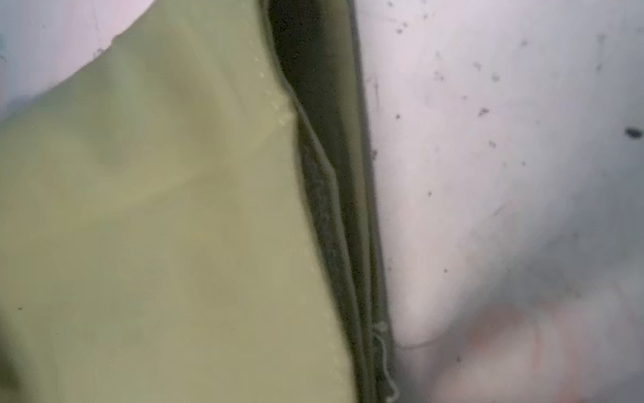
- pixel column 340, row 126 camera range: 11.2 cm
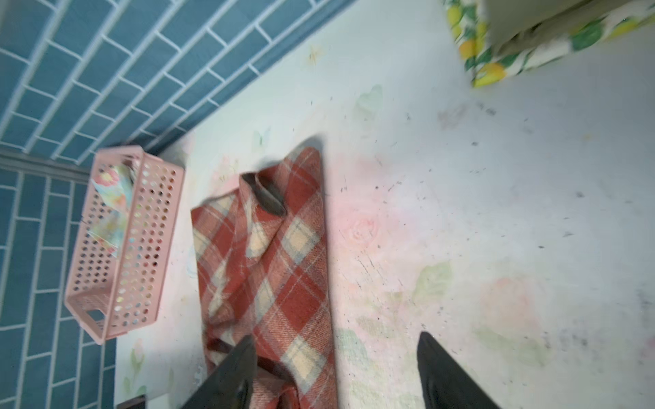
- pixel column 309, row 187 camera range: 30.2 cm
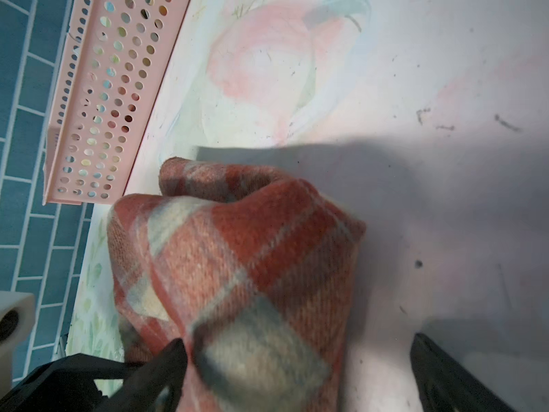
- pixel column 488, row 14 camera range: 9.1 cm
